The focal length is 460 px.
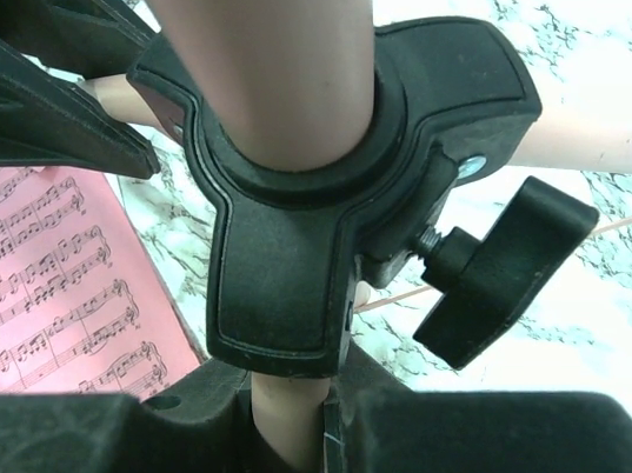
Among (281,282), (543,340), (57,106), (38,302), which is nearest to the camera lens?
(281,282)

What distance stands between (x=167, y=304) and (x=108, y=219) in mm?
70

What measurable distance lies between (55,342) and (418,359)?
8.59 inches

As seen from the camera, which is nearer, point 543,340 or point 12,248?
point 543,340

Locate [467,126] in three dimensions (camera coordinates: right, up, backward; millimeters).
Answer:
(22, 16, -68)

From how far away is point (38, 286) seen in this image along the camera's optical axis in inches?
11.45

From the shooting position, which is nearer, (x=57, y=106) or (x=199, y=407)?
(x=199, y=407)

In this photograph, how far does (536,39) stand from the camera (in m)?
0.299

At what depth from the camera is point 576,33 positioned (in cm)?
29.7

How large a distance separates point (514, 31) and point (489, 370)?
21.6 centimetres

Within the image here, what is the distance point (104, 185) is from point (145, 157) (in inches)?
7.23

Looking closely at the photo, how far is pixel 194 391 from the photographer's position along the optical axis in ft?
0.257

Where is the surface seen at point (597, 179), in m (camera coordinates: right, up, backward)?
(0.166, 0.034, -0.270)

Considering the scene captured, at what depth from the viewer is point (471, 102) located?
0.068 meters

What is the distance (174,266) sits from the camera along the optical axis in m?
0.285

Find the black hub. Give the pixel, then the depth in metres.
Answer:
[293, 241], 0.061 metres

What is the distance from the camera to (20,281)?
29.3 centimetres

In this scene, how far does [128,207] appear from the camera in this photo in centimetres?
29.9
